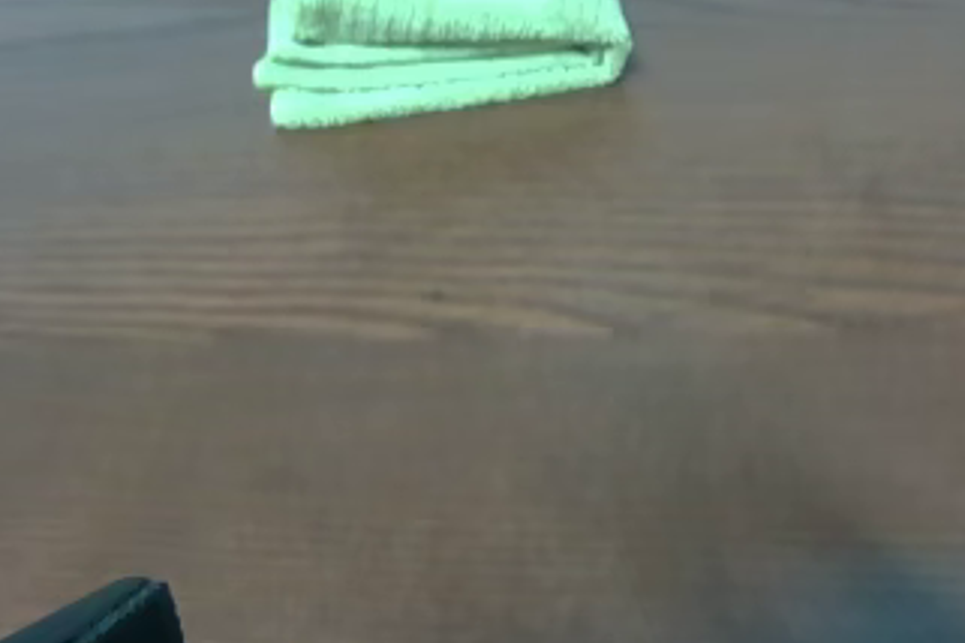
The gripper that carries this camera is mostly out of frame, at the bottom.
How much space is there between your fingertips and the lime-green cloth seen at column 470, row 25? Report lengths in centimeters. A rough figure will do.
36

